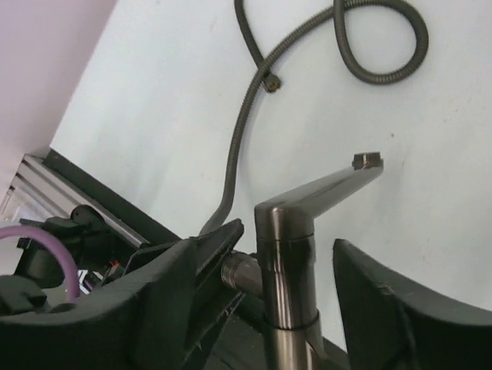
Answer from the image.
Q: Rotate this image 180 degrees: would the coiled black flexible hose located at (335, 12) then appear lower than the faucet located at (279, 276)?
A: yes
Q: Measuring the coiled black flexible hose located at (335, 12)'s sideways offset from the gripper along the camera's left-to-right axis, is it negative or positive?
A: positive
Q: Suppose a lens blur is added that grows stronger with distance from the camera. Which of the faucet located at (279, 276) or the coiled black flexible hose located at (335, 12) would be less blurred?
A: the faucet
